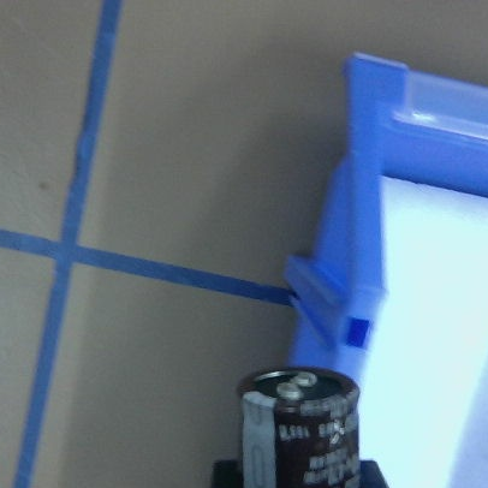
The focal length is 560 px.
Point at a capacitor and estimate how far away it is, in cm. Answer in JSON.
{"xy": [299, 462], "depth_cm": 12.6}
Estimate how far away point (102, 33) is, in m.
0.289
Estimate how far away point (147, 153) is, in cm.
30.3
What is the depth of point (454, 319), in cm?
33.9
